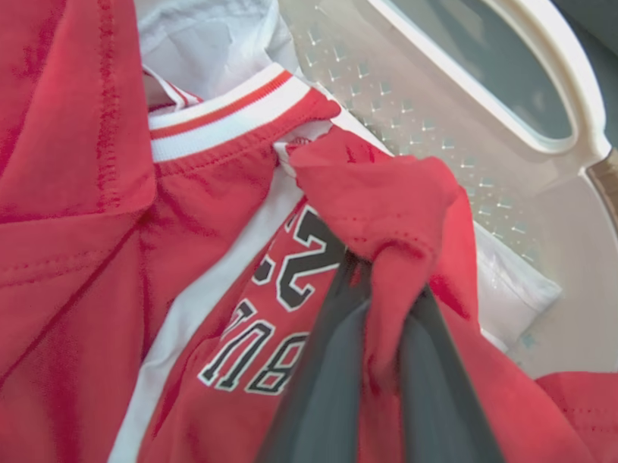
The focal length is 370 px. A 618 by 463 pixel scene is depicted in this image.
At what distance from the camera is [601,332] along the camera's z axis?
0.112 metres

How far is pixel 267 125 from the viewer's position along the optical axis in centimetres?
14.7

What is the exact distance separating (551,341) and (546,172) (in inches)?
2.60

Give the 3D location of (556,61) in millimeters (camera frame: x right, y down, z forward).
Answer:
(73, -51, 97)

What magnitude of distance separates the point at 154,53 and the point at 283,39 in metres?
0.052

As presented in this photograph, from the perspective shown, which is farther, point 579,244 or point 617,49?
point 617,49

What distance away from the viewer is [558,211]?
12.8 centimetres

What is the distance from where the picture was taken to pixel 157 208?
0.148 meters

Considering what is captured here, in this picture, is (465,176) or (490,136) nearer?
(490,136)

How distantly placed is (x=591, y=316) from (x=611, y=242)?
28 mm

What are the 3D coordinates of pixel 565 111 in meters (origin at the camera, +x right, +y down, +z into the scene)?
(0.083, -0.039, 0.106)

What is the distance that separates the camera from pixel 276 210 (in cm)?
16.0

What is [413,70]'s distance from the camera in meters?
0.142

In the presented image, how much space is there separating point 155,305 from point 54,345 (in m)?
0.033

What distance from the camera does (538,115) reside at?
0.382 feet

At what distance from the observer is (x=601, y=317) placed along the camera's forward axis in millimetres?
113

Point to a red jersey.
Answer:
(377,208)

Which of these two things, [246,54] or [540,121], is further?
[246,54]
